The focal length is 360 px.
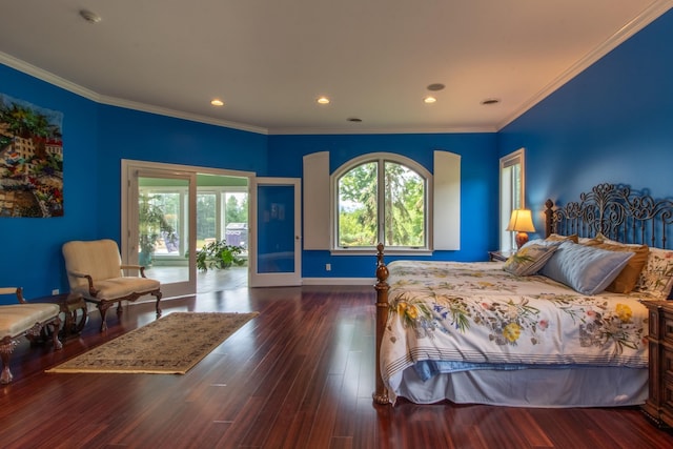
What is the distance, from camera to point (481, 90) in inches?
173

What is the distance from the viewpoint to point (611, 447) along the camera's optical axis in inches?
74.4

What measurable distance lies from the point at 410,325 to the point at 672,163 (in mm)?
2176

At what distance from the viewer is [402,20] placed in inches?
111

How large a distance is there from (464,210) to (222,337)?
4.40 metres

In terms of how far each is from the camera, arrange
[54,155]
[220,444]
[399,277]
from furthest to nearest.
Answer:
[54,155]
[399,277]
[220,444]

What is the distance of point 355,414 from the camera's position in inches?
86.8

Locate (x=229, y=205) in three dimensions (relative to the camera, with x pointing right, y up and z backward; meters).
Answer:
(-2.93, 0.52, -10.02)

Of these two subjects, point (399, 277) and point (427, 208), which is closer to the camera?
point (399, 277)

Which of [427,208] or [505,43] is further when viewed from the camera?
[427,208]

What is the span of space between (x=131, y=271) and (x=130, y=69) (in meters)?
2.70

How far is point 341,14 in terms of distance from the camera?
2.73m

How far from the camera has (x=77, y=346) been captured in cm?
339

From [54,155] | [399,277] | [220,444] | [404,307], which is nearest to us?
[220,444]

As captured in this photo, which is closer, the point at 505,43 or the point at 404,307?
the point at 404,307

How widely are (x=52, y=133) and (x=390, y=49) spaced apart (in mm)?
3804

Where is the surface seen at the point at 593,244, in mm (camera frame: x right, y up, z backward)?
(2078, -161, -2945)

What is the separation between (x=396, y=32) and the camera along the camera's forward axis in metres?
2.99

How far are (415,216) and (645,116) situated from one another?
381 centimetres

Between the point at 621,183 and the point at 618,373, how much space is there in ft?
5.33

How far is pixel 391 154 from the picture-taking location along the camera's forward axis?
628 centimetres

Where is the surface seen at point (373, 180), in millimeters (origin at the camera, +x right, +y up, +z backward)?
(658, 778, -6422)

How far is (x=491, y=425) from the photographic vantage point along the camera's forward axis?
209 cm
